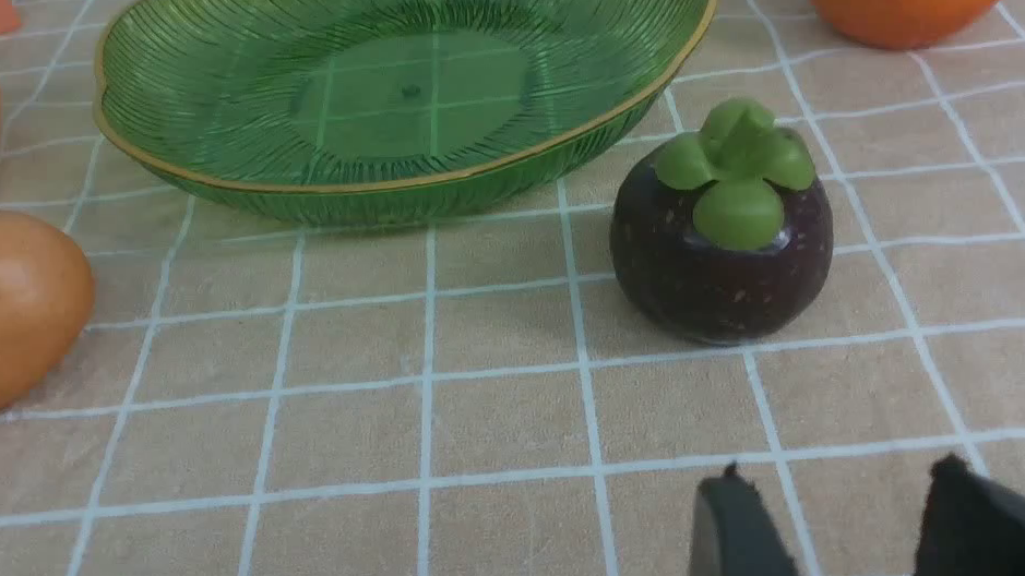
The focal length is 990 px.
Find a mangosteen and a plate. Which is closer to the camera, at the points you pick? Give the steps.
Mangosteen: pixel (724, 218), depth: about 26.1 cm
Plate: pixel (400, 55), depth: about 45.4 cm
Compare the depths: 26.1 < 45.4
Closer: mangosteen
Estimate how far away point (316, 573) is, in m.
0.260
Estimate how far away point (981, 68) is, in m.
0.383
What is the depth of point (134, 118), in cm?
39.4
